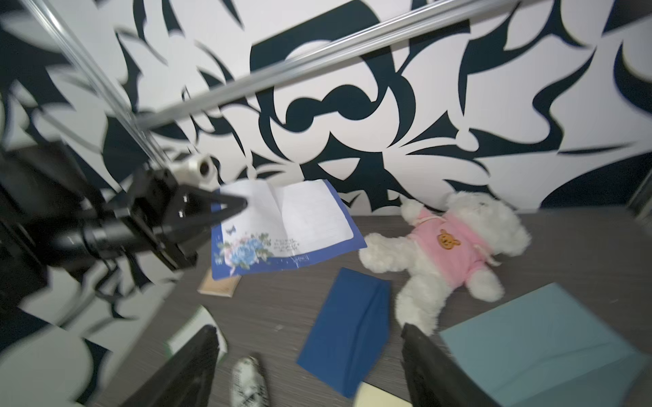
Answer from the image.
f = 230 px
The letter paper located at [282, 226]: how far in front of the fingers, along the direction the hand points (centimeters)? ~16.8 cm
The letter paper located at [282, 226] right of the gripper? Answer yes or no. No
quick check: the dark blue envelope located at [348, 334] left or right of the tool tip Right
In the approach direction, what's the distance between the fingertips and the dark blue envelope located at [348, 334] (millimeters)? ~236 mm
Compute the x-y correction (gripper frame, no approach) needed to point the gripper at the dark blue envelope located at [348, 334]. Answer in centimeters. Right: 6.7 cm and down: 32.9 cm
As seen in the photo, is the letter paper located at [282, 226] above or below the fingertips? Above
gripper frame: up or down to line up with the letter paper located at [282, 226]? Down
